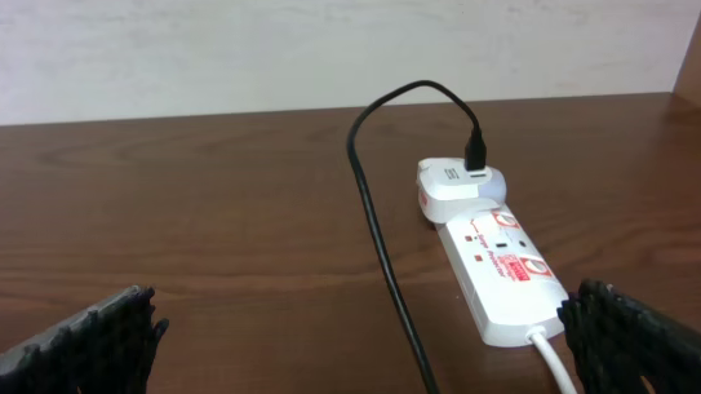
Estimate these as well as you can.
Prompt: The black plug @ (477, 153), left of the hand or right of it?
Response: right

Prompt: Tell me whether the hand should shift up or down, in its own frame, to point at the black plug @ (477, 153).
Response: down

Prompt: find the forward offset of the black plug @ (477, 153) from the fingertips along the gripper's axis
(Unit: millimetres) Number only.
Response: 253

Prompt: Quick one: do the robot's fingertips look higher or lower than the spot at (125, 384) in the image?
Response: higher

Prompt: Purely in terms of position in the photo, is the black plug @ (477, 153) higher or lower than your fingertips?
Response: higher

